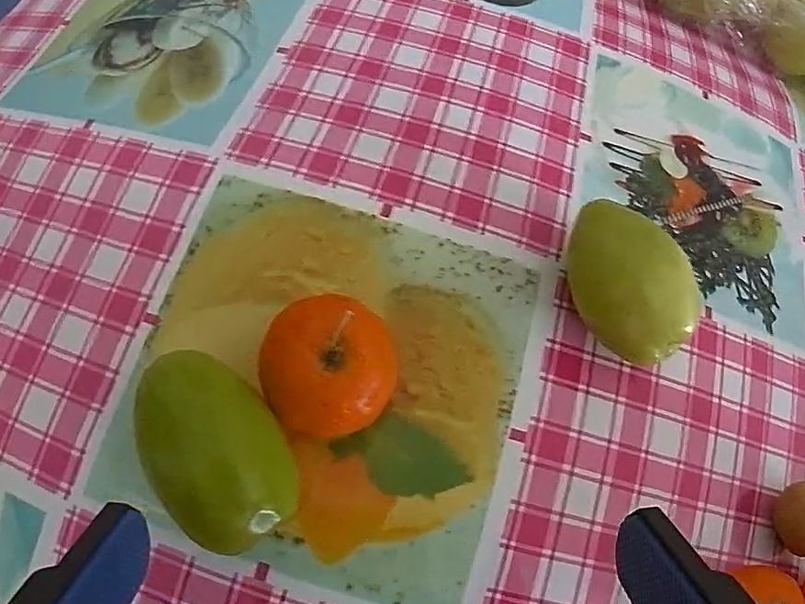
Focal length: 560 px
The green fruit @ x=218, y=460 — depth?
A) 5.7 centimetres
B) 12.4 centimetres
B) 12.4 centimetres
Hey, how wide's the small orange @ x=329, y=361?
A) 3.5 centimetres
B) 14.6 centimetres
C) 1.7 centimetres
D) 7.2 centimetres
A) 3.5 centimetres
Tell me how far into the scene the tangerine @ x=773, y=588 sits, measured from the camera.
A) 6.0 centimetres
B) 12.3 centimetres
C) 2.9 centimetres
B) 12.3 centimetres
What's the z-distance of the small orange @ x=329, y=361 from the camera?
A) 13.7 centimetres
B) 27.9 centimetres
A) 13.7 centimetres
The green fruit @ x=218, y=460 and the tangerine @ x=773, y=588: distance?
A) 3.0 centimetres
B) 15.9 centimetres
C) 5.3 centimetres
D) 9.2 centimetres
B) 15.9 centimetres
